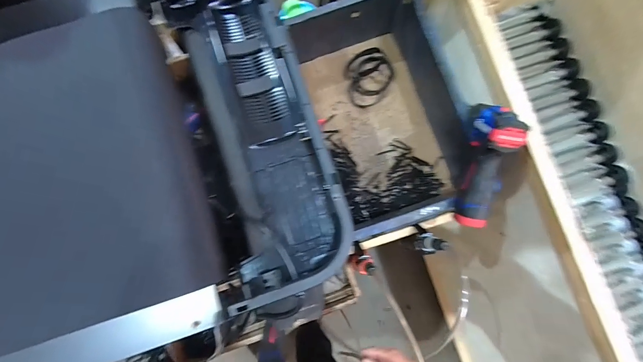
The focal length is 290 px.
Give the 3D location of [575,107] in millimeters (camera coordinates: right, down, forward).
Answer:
(796, -231, 920)

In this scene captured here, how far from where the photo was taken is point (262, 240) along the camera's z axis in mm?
417

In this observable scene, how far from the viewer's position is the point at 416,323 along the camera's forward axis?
124.7 centimetres

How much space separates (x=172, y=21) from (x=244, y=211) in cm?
31.9

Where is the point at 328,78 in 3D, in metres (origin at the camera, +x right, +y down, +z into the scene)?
(0.017, -0.265, 0.760)

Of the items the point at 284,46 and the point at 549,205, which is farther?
the point at 549,205

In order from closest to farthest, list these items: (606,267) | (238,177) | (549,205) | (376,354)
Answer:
(376,354), (238,177), (549,205), (606,267)

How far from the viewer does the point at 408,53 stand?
71.2cm

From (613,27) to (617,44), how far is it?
5.7 cm

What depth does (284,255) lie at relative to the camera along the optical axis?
0.407 m

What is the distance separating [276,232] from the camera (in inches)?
16.38

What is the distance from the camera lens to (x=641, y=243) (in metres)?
0.921

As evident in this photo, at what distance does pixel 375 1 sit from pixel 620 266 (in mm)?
1018

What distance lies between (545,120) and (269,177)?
928mm

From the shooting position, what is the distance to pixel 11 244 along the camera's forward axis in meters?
0.639

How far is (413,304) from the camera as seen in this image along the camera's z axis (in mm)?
1258

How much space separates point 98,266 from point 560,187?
1061mm

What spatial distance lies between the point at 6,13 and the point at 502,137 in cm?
73.2

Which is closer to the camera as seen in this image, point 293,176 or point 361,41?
point 293,176

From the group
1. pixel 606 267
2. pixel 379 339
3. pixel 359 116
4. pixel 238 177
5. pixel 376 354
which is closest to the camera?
pixel 376 354

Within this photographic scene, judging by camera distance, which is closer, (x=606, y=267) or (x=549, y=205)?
(x=549, y=205)

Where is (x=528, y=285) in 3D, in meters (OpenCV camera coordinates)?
(0.437, 0.220, 0.619)

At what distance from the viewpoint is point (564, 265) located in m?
0.504
